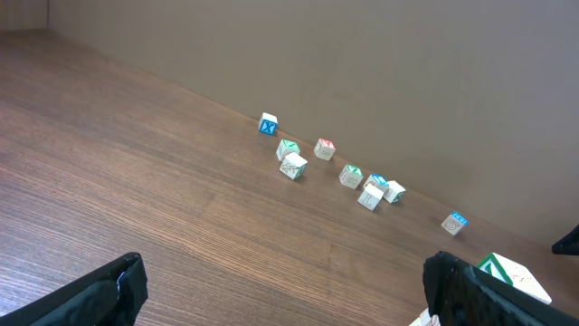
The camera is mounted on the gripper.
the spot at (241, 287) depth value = 10.9 in
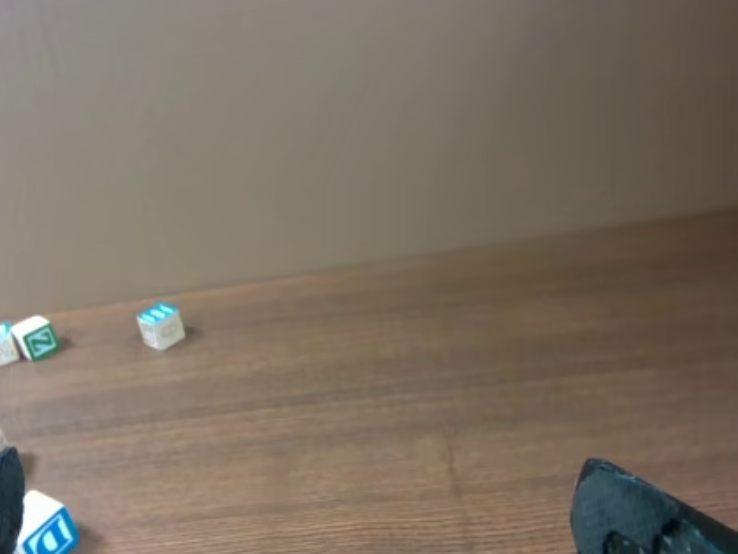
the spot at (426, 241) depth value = 25.1 in
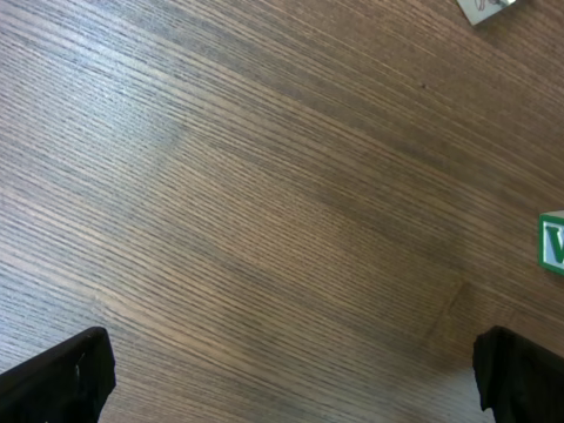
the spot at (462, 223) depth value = 7.8 in
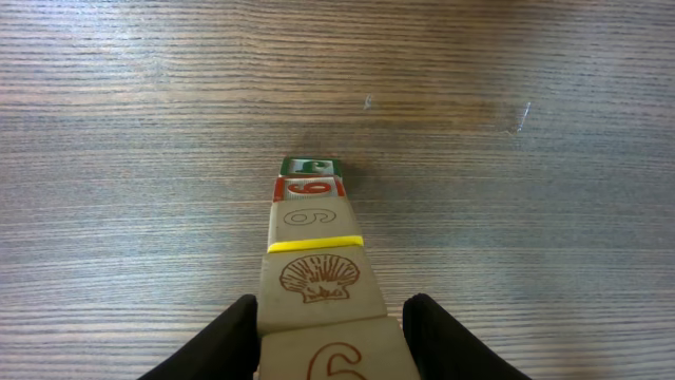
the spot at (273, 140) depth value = 7.2 in
